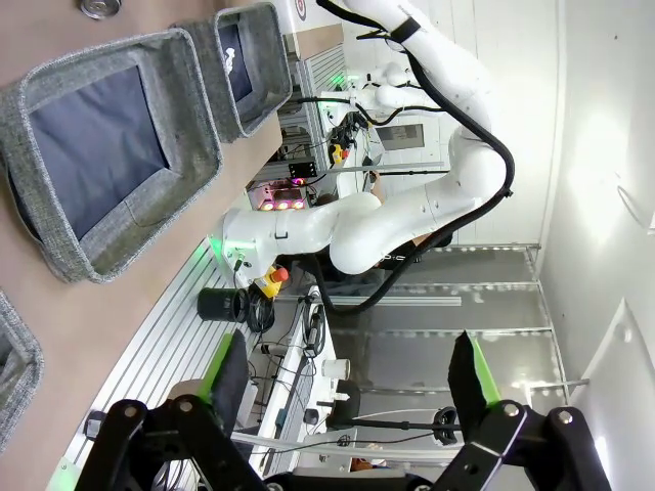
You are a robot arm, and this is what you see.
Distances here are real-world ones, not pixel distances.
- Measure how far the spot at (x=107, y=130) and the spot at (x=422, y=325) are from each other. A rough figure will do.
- 329cm.
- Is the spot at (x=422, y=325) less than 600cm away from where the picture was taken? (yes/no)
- Yes.
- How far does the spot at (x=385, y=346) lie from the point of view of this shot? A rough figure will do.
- 326cm.
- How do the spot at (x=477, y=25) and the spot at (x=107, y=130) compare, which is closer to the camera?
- The spot at (x=107, y=130).
